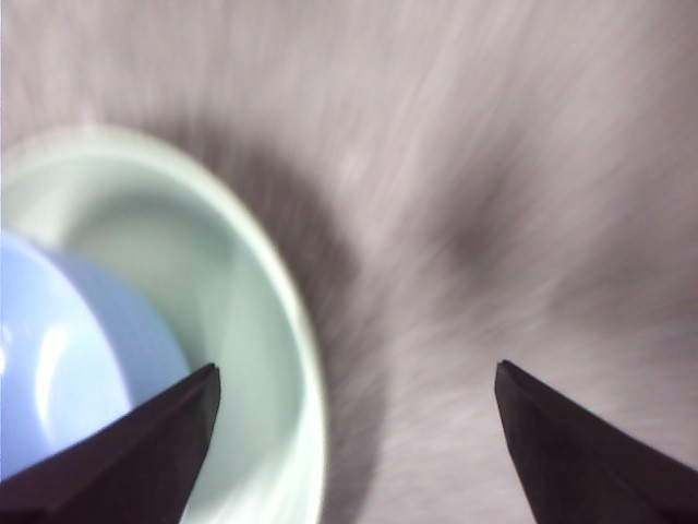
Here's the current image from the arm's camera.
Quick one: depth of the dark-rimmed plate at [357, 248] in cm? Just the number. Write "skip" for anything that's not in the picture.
skip
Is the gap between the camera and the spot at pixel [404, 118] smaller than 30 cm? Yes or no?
Yes.
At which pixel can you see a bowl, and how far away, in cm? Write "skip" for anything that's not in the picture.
[76, 360], 19.9 cm
